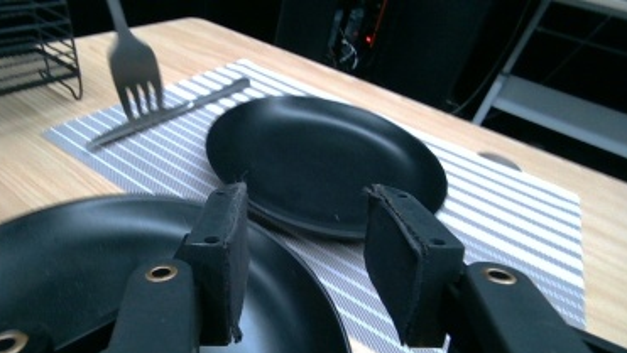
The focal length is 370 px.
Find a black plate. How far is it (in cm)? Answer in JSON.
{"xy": [305, 147], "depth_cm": 35.7}
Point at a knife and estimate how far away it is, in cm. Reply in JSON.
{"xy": [205, 100], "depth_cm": 40.9}
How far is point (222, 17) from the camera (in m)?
1.48
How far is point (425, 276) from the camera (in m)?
0.07
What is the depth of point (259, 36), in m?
1.47
